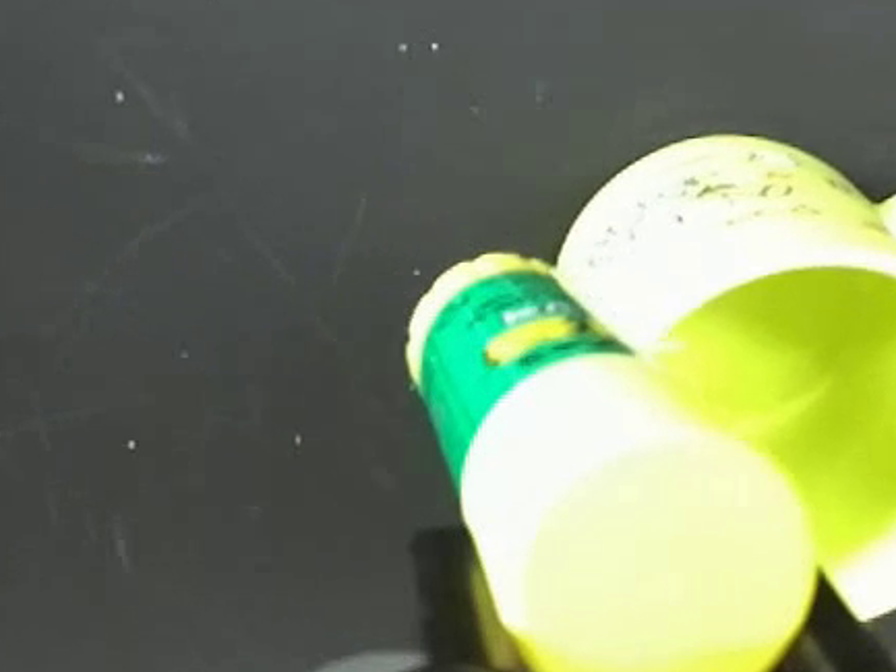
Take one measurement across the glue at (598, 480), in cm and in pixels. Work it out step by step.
Actual size ≈ 2.8 cm
Edges: (494, 599), (673, 395)
Apparent size = √((673 − 494)² + (599 − 395)²) = 271 px
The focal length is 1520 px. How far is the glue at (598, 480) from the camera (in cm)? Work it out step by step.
Depth = focal length × actual size / apparent size = 1520 × 2.8 / 271 = 15.7 cm
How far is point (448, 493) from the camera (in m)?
0.42
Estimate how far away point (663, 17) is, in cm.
36.3
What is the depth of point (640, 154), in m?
0.38
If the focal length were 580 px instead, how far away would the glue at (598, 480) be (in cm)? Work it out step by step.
Depth = focal length × actual size / apparent size = 580 × 2.8 / 271 = 6.0 cm
